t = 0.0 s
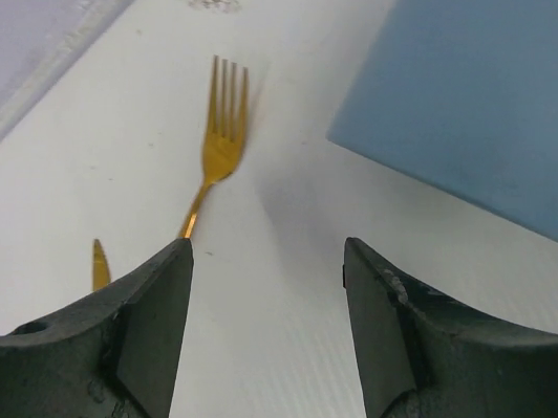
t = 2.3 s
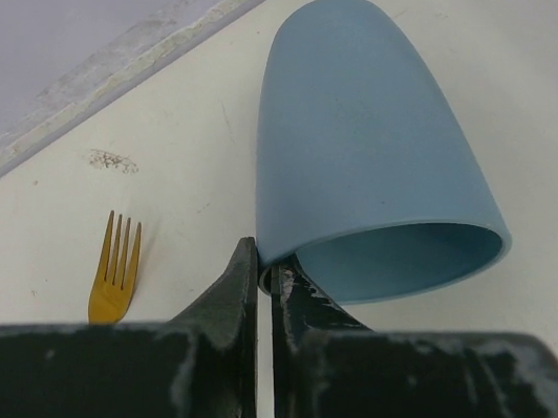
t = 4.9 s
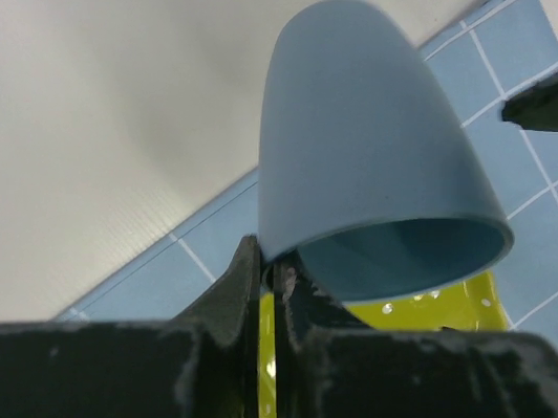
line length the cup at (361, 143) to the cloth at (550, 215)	11.1 inches.
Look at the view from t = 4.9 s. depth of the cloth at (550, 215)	12.6 inches.
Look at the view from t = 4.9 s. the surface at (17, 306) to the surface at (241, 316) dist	9.9 inches.
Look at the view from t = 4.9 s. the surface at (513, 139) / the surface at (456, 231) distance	7.9 inches.
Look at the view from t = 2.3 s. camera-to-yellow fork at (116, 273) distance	8.1 inches.
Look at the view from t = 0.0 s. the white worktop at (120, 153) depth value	9.2 inches.
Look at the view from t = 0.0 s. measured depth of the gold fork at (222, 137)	7.7 inches.
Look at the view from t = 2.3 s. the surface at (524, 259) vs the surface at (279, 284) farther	The surface at (524, 259).
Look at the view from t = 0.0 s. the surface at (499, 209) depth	5.6 inches.
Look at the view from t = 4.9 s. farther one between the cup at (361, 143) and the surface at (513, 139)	The surface at (513, 139).
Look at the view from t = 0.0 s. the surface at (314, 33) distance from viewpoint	6.7 inches.
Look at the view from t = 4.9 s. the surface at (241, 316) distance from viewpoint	3.2 inches.
